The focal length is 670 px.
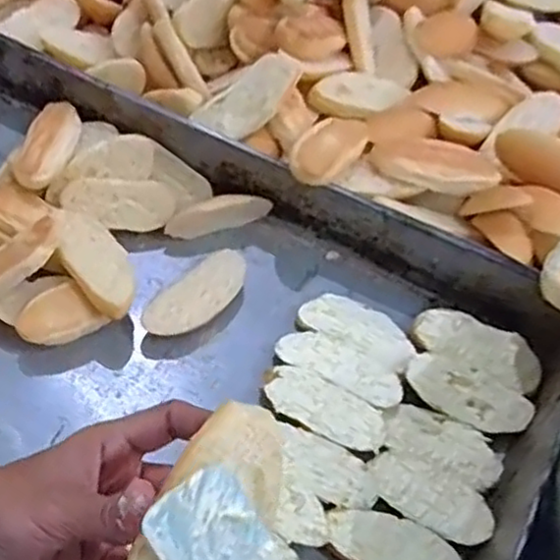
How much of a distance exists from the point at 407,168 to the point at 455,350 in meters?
0.15

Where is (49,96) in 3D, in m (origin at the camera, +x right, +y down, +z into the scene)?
(-0.193, -0.149, 0.567)

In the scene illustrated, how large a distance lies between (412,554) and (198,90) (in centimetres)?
38.4

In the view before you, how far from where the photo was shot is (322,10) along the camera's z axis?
0.68m

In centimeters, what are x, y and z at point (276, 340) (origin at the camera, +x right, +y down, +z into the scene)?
(-0.5, 4.8, 52.4)

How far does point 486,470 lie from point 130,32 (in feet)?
1.52

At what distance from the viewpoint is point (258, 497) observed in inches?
9.87

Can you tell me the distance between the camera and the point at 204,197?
1.846ft

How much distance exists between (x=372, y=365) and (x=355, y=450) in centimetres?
6.9

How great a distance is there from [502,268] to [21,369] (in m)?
0.36

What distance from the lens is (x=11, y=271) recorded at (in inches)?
18.13

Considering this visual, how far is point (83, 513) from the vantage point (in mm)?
248

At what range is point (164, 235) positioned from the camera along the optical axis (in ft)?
1.82

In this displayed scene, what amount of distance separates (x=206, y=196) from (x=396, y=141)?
0.15m

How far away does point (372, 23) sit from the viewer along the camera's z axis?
710 mm

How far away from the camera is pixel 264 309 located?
0.55 meters

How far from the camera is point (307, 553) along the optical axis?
17.25 inches

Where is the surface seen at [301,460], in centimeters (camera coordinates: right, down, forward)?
(1.4, 12.6, 46.6)
